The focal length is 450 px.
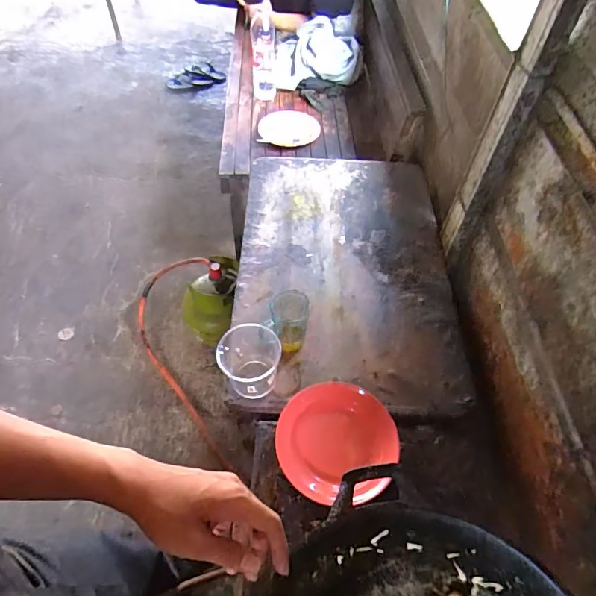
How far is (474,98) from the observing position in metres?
1.131

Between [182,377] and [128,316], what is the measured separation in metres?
0.327

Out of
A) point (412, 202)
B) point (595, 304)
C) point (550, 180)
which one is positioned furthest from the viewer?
point (412, 202)

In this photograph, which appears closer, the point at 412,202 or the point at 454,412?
the point at 454,412

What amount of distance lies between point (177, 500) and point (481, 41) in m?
1.156

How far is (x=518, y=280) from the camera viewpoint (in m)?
0.843

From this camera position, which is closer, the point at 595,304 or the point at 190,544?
the point at 190,544

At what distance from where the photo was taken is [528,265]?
80.8 centimetres

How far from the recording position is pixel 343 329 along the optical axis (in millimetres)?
986

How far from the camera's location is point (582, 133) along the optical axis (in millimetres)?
670

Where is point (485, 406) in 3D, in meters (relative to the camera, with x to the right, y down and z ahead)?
(0.352, 0.203, 0.858)

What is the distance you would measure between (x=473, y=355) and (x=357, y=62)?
1297mm

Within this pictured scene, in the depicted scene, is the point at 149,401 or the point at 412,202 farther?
the point at 149,401

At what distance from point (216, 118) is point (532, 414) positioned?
2122 mm

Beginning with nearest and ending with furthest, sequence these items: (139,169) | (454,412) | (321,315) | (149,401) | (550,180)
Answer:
(550,180)
(454,412)
(321,315)
(149,401)
(139,169)

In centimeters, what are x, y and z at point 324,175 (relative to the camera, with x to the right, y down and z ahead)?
(7.3, -34.1, 124.8)

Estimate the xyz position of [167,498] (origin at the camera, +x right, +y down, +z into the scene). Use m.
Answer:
(-0.105, 0.160, 0.357)

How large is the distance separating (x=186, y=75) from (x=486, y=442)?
2561mm

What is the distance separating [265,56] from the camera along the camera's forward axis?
1624mm

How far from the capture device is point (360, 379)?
907 millimetres

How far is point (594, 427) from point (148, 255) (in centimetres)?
178.7

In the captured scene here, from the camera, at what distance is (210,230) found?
2.040 meters

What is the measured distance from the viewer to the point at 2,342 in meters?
1.545
